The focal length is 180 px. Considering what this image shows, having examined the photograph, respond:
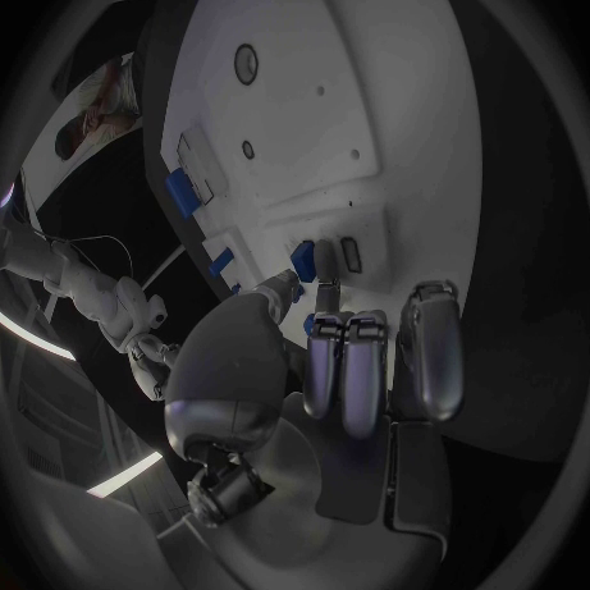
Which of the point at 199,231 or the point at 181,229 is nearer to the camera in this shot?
the point at 199,231

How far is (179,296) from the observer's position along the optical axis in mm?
1214

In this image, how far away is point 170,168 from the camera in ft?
0.779

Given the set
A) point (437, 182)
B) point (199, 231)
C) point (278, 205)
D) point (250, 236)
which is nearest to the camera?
point (437, 182)

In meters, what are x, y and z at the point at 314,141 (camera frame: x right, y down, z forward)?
(0.010, -0.068, 0.082)

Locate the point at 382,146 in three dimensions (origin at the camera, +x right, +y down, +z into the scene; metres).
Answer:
(0.044, -0.060, 0.070)

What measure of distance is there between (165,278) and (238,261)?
4.201 ft

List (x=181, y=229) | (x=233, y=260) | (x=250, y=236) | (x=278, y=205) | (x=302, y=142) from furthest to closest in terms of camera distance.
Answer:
(x=181, y=229) > (x=233, y=260) > (x=250, y=236) > (x=278, y=205) > (x=302, y=142)

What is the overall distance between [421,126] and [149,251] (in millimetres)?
1463

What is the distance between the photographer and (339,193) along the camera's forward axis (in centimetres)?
10.2

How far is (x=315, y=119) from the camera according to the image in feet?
0.241

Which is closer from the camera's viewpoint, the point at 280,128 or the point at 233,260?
the point at 280,128

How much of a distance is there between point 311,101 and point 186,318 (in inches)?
58.48

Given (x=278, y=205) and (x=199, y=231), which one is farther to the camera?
(x=199, y=231)

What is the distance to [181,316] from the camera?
1.214 m

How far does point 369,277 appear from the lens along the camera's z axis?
4.57 inches

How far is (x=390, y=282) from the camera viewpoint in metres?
0.108

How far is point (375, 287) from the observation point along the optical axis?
0.117m

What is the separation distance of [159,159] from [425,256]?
0.481 metres

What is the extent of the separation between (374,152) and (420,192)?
0.096 ft

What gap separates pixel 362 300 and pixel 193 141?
0.211 meters

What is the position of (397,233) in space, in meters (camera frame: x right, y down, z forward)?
(0.061, -0.030, 0.092)

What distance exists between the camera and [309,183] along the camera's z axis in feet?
0.336
